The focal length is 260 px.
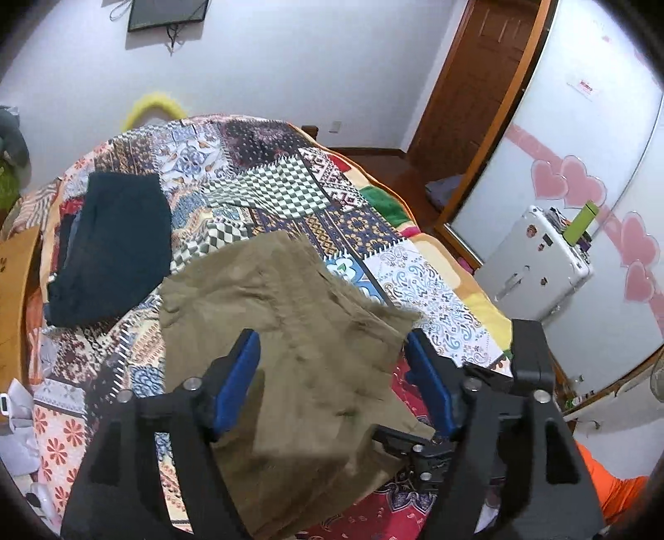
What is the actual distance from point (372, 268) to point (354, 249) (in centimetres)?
5.6

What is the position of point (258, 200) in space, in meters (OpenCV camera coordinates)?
(-0.149, -0.131, 0.479)

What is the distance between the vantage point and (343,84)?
4.833 feet

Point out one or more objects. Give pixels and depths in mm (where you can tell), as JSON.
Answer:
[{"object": "silver case", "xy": [534, 266], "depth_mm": 758}, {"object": "green bottle", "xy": [582, 220]}, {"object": "pants", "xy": [286, 325]}, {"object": "wooden door", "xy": [478, 79], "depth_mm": 1373}, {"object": "mirrored wardrobe door", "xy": [590, 125]}, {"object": "folded dark navy garment", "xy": [112, 245]}]

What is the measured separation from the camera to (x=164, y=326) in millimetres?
235

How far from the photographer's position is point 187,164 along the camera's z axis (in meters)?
0.54

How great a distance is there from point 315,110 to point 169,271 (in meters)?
1.66

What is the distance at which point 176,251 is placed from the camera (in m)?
0.34

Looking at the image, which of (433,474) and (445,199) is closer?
(433,474)

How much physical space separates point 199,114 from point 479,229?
1752mm

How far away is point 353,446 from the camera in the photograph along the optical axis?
17.3 centimetres

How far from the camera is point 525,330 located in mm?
149

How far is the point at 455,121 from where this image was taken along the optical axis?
1711 millimetres

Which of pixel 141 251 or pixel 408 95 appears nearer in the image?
pixel 141 251

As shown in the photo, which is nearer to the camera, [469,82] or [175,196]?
[175,196]

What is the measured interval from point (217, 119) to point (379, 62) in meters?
1.49

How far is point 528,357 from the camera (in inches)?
4.69

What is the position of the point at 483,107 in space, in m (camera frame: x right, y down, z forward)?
(1.176, -1.249, 1.451)
